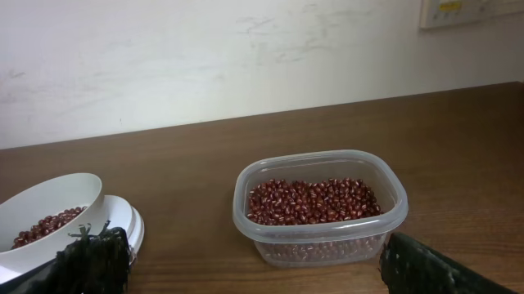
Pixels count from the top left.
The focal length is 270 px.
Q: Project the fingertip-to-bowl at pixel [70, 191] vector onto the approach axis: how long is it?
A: Roughly 21 cm.
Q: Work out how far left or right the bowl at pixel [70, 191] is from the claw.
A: 24 cm to the left.
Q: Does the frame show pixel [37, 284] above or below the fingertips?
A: Below.
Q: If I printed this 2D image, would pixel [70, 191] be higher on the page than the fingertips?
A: Yes.
